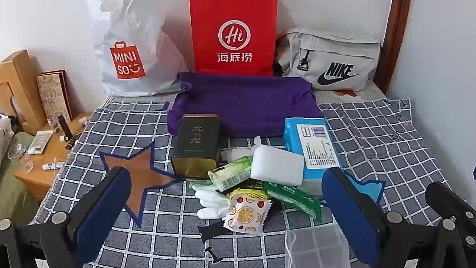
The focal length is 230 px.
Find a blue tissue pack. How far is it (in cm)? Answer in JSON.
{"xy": [313, 146], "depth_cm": 39.6}
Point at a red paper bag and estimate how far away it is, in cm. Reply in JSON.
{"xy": [233, 31], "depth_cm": 58.4}
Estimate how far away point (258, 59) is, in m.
0.631
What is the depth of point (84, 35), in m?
0.675
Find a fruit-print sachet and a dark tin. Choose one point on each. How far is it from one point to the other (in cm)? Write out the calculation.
Fruit-print sachet: pixel (245, 215), depth: about 31.1 cm
Dark tin: pixel (196, 145), depth: about 39.6 cm
Offset across the image: about 12.2 cm
Depth offset = 39.6 - 31.1 = 8.5 cm
Total distance = sqrt(offset across the image^2 + depth offset^2) = sqrt(12.2^2 + 8.5^2) = 14.9 cm
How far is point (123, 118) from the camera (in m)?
0.542
